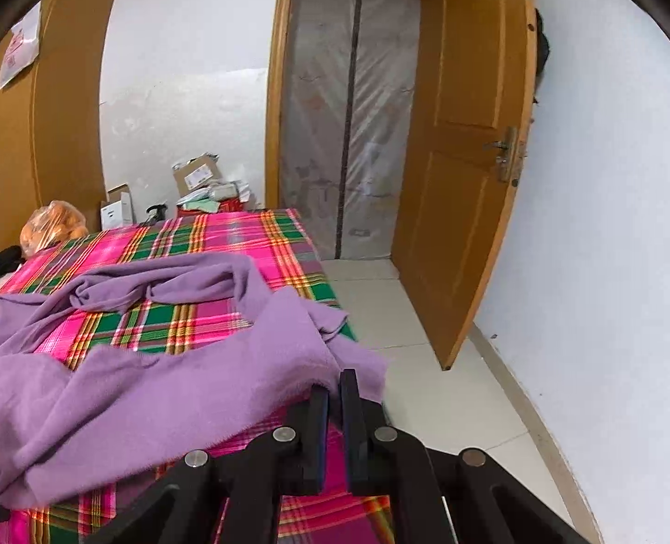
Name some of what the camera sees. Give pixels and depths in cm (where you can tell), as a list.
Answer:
- plastic-sheeted doorway [350, 132]: 155.2 cm
- paper [19, 48]
- boxes [196, 175]: 114.0 cm
- open door [466, 164]: 96.8 cm

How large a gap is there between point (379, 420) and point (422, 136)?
1601 mm

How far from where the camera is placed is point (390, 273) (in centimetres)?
182.2

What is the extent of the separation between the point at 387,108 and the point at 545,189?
3.486 feet

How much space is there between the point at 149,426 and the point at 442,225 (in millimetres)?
1262

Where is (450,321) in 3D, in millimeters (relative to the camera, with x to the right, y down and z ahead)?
(477, 195, 1094)

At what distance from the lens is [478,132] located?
0.867 metres

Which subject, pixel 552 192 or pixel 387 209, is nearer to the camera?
pixel 552 192

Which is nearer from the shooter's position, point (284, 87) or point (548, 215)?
point (548, 215)

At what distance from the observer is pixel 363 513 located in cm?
13.0

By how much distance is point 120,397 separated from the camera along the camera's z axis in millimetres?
138

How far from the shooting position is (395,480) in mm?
56

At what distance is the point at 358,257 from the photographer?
6.455 ft

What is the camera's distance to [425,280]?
137.6cm

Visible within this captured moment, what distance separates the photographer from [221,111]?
1.140m

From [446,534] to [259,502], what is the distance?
0.133ft

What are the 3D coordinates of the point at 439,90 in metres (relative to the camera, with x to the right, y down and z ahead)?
(0.505, -0.907, 1.124)

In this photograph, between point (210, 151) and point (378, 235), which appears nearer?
point (210, 151)
